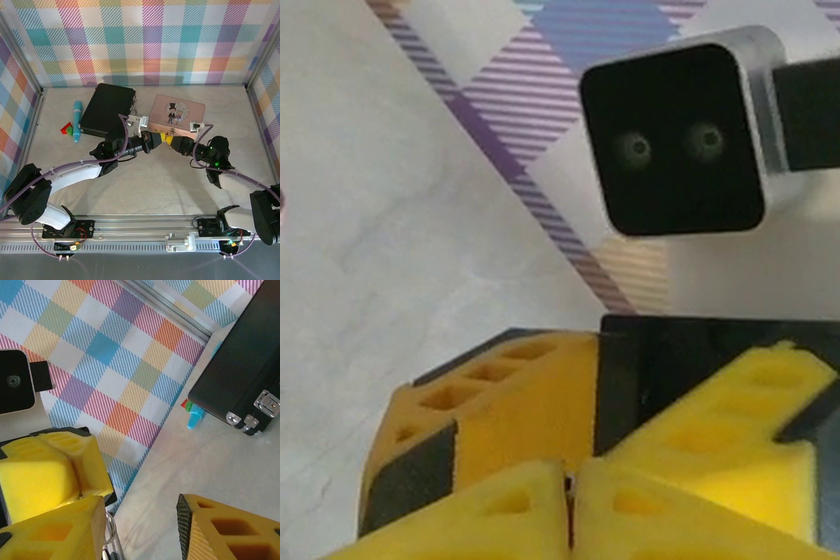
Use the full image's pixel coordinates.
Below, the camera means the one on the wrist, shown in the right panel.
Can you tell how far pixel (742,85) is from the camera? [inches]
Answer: The camera sees pixel (742,85) at a depth of 6.4 inches.
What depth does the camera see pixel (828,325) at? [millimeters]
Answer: From where the picture was taken, pixel (828,325) is about 157 millimeters away.
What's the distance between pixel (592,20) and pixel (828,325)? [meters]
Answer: The segment joining pixel (592,20) and pixel (828,325) has a length of 0.531 meters.
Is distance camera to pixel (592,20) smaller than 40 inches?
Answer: Yes.
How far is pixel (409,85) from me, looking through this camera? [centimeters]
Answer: Pixel (409,85) is at a depth of 62.0 centimeters.
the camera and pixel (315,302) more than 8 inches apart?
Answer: Yes.
